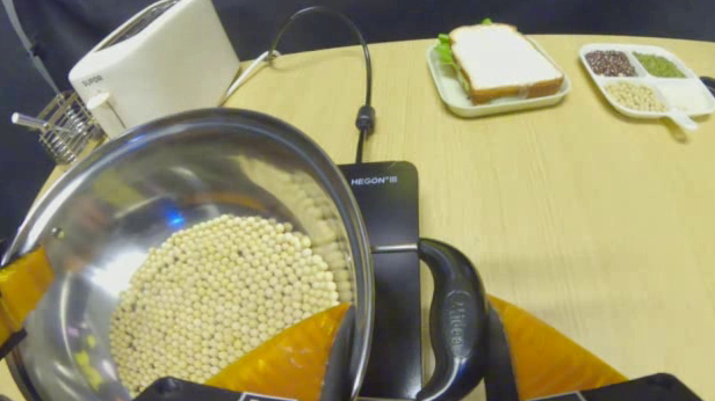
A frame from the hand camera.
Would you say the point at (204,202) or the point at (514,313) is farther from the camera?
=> the point at (204,202)
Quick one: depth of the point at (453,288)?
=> about 136 mm
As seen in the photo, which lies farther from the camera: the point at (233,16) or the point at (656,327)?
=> the point at (233,16)
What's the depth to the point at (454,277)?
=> about 140 mm
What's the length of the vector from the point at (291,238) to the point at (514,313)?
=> about 148 mm
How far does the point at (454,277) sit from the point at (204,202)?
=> about 195 mm
